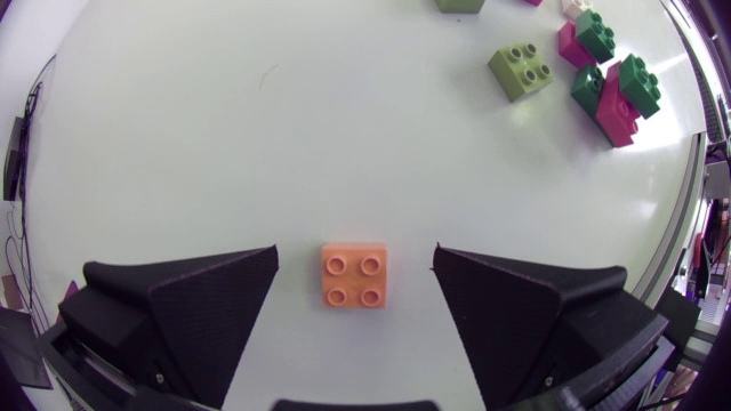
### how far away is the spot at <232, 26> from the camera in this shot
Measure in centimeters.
15.6

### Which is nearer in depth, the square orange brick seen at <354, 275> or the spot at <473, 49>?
square orange brick seen at <354, 275>

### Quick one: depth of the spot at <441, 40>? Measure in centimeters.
14.3

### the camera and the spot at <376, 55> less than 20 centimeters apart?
Yes

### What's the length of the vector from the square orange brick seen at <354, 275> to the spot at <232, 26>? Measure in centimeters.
19.2

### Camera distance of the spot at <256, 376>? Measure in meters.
0.135

